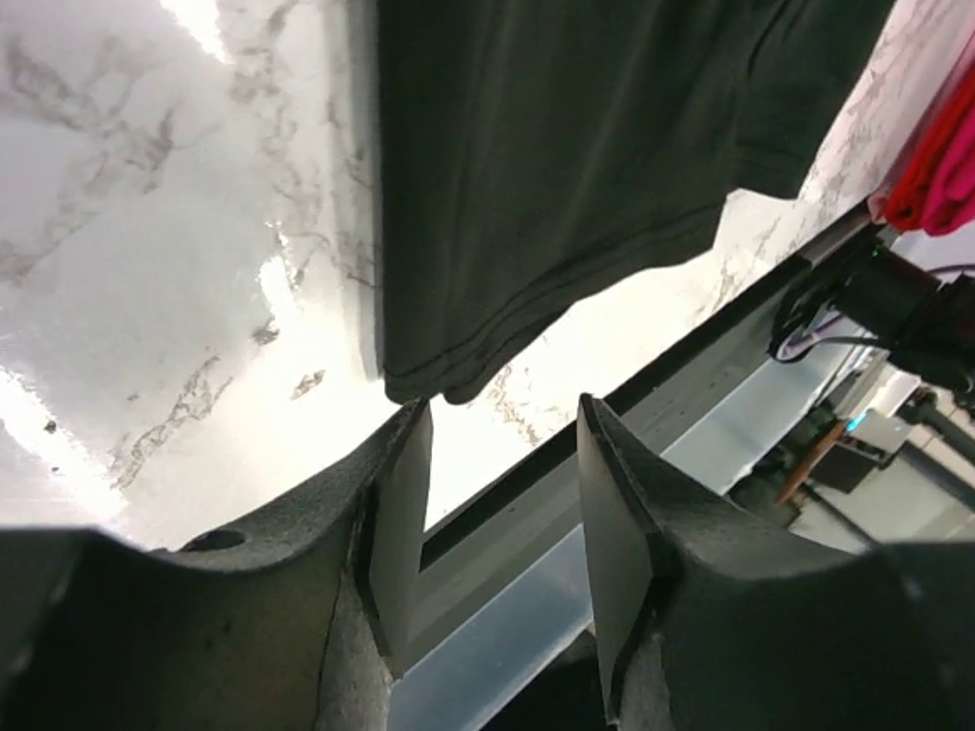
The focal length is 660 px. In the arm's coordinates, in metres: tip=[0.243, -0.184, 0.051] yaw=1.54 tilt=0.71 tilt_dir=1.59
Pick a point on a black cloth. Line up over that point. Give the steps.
Black cloth: pixel (589, 76)
Going straight down, the gripper lands at: (404, 319)
Offset right in the image ≈ 0.062 m
Offset up in the image ≈ 0.043 m
Image right, in the arm's axes = (cos(yaw), sin(yaw)) = (cos(1.54), sin(1.54)) = (0.031, 1.000)
Image up, in the arm's axes = (-sin(yaw), cos(yaw)) = (-1.000, 0.031)
Move = offset right × image right + offset up × image up = 0.062 × (0.031, 1.000) + 0.043 × (-1.000, 0.031) = (-0.041, 0.063) m
Target = tip + move = (0.243, -0.184) + (-0.041, 0.063) = (0.202, -0.121) m
Distance to move = √((-0.041)² + 0.063²) = 0.075 m
Lined up to begin with (within 0.02 m)? 0.075 ≥ 0.02, so no
